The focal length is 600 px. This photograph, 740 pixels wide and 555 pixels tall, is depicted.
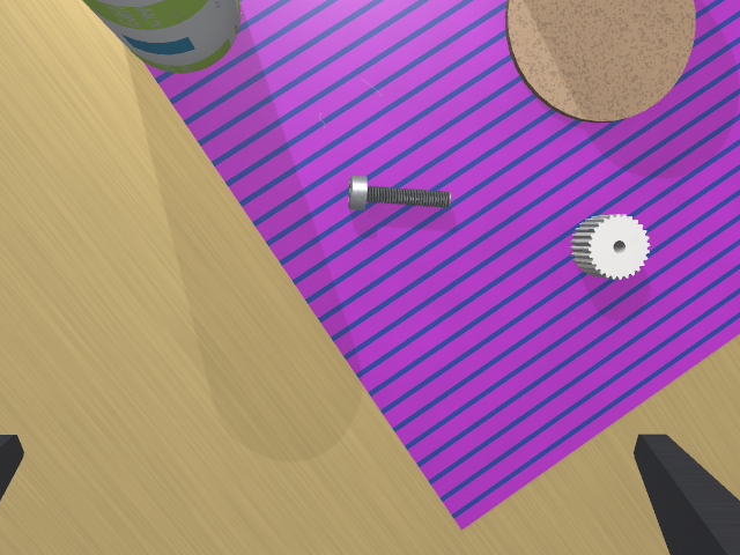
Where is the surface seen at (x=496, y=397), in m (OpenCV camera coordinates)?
(0.061, 0.058, 0.289)

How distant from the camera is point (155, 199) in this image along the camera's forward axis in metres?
0.267

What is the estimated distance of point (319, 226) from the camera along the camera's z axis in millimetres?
274

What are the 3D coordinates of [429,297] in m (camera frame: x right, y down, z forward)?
(0.028, 0.009, 0.282)

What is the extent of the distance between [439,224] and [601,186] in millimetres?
82

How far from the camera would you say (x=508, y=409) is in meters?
0.290

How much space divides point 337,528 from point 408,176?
17.1 cm

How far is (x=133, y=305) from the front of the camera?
0.269 m

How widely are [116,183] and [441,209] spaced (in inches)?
5.74

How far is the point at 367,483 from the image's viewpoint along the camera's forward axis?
0.286 m

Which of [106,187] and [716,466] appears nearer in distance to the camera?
[106,187]

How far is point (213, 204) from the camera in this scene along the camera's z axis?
0.884 ft

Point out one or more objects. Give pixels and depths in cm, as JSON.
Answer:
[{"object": "coaster", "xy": [600, 52], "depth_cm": 27.8}, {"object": "bolt", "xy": [392, 195], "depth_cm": 26.6}, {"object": "gear", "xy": [609, 246], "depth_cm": 27.0}]

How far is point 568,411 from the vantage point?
0.962 ft

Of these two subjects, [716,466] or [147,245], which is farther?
[716,466]

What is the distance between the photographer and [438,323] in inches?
11.15

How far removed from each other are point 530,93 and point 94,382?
239 mm
